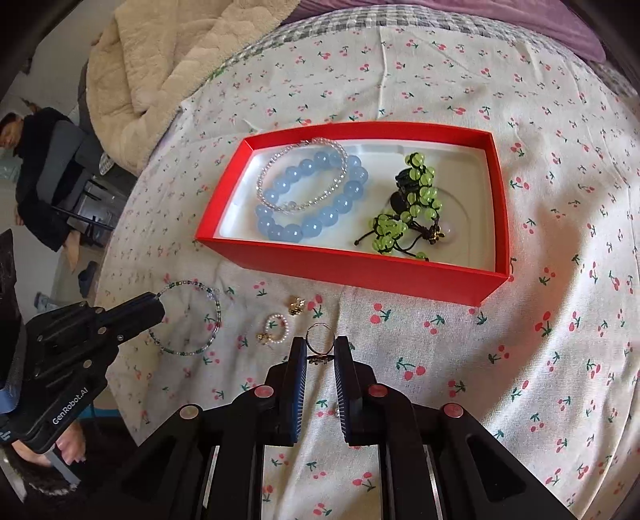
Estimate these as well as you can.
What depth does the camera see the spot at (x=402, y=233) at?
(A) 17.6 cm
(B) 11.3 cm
B
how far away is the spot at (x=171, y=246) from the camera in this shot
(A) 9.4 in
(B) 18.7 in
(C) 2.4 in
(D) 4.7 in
A
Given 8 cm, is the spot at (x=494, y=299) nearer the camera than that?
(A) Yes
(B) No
B
